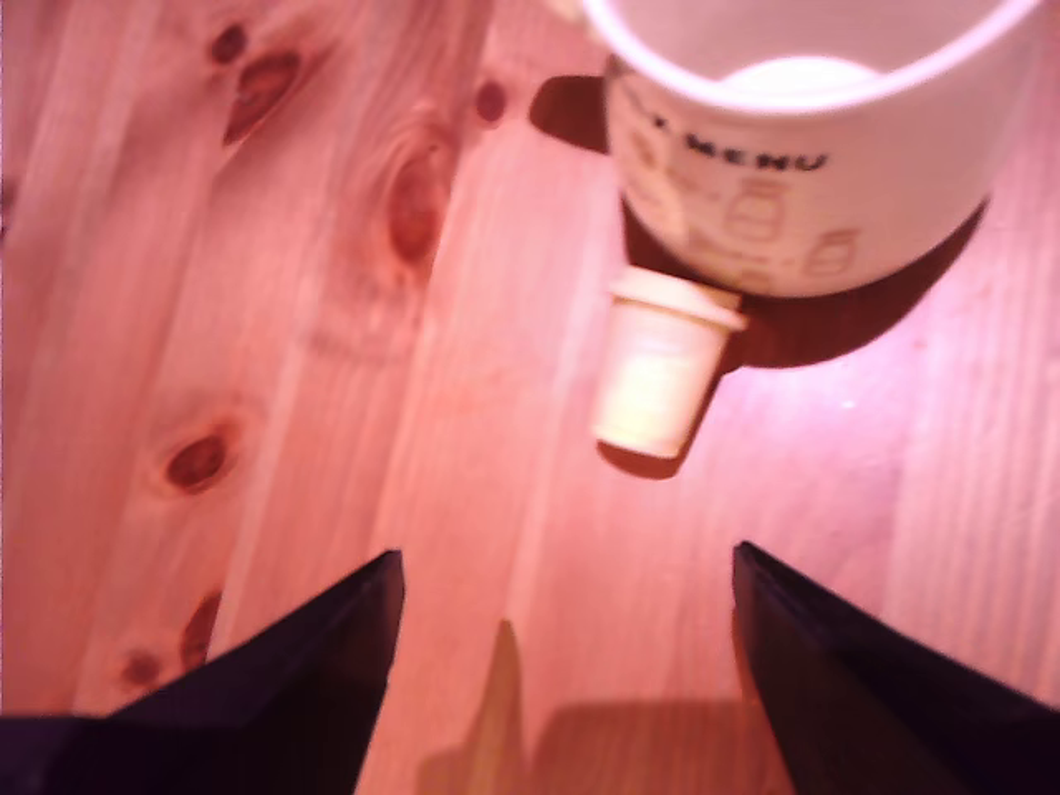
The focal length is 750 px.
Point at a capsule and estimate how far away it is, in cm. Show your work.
Pixel: (663, 363)
Edges: (636, 452), (684, 282)
Size in pixels = √((684 − 636)² + (452 − 282)²) = 177 px
Actual size ≈ 4.3 cm
Distance from the camera = focal length × actual size / size in pixels = 750 × 4.3 / 177 = 18.2 cm
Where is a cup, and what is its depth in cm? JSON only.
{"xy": [795, 151], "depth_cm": 12.9}
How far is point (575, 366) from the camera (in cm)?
21.9
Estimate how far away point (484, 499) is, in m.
0.221
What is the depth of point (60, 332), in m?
0.283
